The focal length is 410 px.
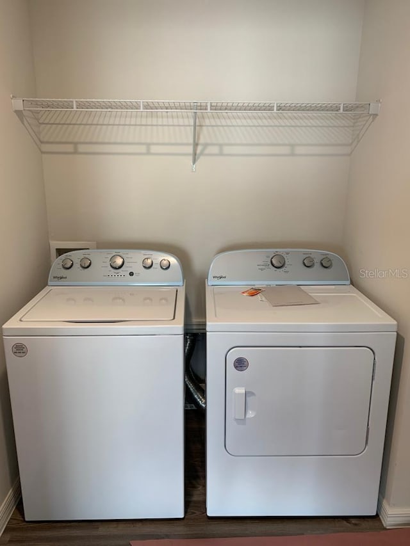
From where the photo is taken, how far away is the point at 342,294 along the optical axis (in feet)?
6.12

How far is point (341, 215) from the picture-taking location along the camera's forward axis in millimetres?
2221

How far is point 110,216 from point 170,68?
79 cm

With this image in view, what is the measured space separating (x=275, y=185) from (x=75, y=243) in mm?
1096

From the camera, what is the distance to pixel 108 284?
1955 mm

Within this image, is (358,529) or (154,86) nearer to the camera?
(358,529)

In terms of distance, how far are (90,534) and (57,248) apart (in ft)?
4.40

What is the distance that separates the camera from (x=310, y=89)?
2062 millimetres

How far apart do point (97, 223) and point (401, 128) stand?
149 cm

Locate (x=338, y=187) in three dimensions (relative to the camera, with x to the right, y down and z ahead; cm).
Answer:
(71, -45, 219)

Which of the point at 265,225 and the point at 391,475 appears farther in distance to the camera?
the point at 265,225

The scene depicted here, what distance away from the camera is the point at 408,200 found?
1536 millimetres

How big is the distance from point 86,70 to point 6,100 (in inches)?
18.8

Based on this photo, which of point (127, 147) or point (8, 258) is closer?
point (8, 258)

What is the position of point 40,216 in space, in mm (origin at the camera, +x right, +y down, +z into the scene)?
(-828, -287, 2086)

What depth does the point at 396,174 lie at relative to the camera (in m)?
1.63

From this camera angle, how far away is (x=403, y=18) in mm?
1573

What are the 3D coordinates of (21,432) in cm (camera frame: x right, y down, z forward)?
(-70, 61, 158)

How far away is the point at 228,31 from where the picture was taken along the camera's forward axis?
78.2 inches

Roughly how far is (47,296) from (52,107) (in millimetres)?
947

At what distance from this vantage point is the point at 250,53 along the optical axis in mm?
2014
